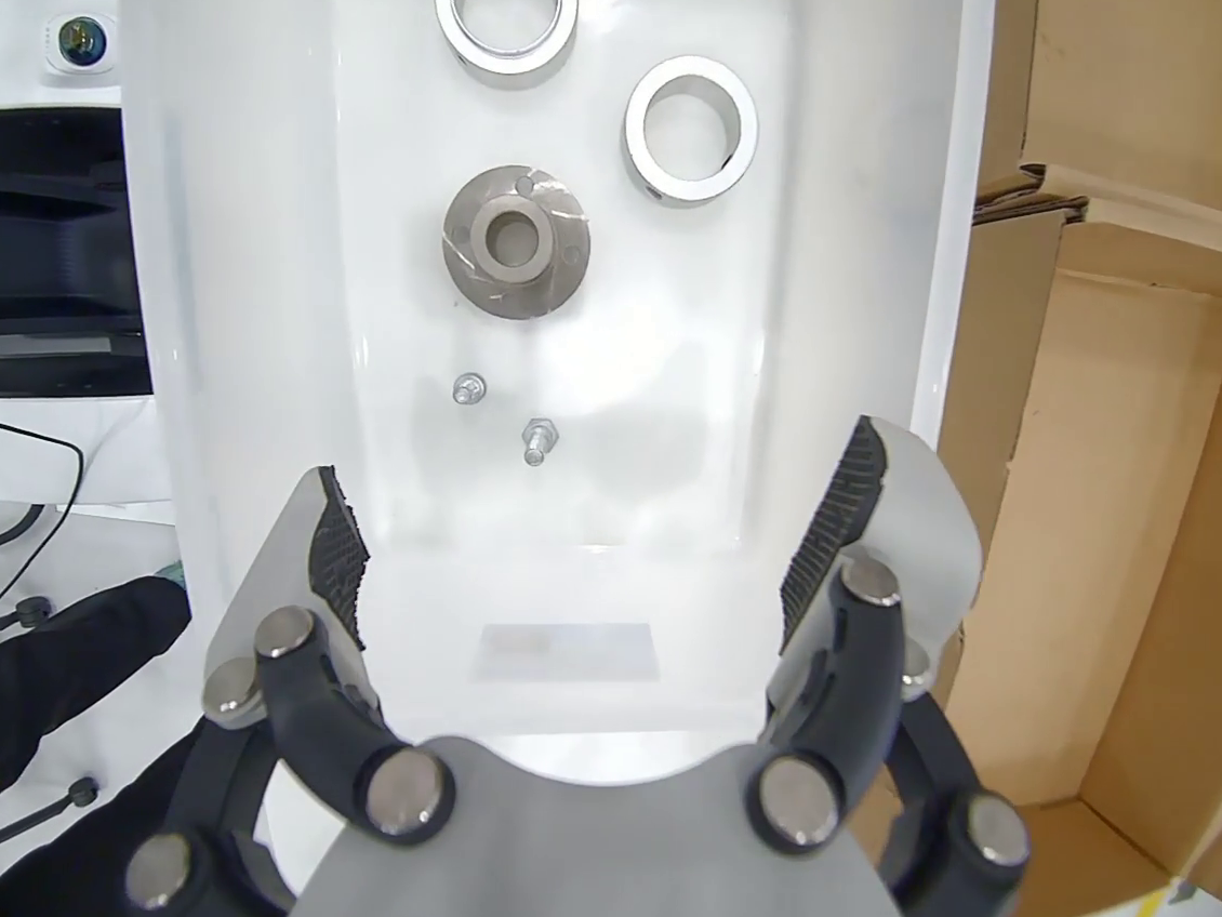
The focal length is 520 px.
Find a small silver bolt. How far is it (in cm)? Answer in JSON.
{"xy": [540, 435], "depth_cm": 21.9}
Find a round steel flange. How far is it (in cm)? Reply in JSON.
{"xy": [516, 236], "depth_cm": 18.6}
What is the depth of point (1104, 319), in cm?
22.9
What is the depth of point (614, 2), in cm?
18.7
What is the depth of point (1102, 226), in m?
0.14
